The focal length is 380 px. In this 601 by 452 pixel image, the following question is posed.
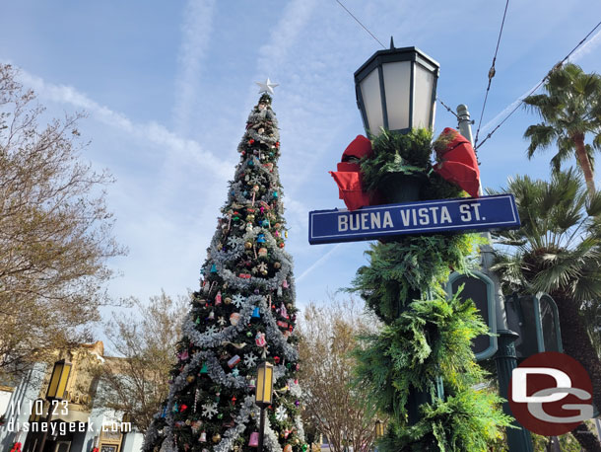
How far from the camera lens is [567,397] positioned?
282 cm

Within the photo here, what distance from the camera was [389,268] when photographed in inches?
86.0

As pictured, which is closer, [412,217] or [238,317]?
[412,217]

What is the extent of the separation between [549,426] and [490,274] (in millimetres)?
1065

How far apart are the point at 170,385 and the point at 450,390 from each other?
249 inches

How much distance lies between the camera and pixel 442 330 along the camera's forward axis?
1969 mm

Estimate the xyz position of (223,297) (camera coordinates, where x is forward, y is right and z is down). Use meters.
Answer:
(7.41, -1.51, 1.40)

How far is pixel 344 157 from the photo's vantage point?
274 cm

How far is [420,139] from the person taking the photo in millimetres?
2443

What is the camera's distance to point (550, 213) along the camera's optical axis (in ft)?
27.9

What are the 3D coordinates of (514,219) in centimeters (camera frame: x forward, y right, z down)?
(215, 122, -4)

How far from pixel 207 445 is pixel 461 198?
5.93 meters

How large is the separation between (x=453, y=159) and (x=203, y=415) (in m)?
6.01

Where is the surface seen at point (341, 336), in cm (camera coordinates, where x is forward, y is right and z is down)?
(1574, 170, 456)

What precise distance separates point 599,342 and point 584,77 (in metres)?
8.71

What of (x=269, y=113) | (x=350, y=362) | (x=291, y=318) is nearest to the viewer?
(x=291, y=318)

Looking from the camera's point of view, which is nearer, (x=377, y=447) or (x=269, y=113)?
(x=377, y=447)

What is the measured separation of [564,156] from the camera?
47.1 feet

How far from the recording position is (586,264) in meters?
7.75

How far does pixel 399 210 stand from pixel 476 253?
0.63 metres

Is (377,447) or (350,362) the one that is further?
(350,362)

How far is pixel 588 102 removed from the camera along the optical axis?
1277 cm

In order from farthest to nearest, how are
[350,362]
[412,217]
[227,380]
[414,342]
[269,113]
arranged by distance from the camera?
1. [350,362]
2. [269,113]
3. [227,380]
4. [412,217]
5. [414,342]
